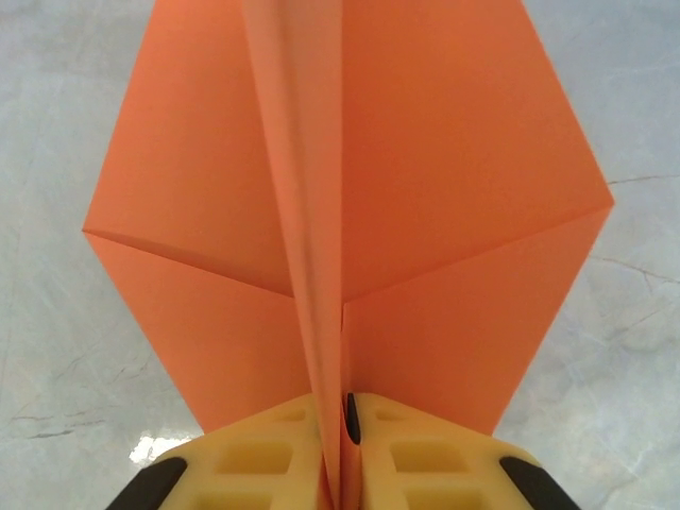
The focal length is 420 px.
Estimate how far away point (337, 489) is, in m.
0.07
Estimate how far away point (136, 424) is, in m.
0.10
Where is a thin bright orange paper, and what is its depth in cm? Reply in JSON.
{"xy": [353, 197], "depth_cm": 8.2}
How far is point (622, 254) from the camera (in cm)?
9.7
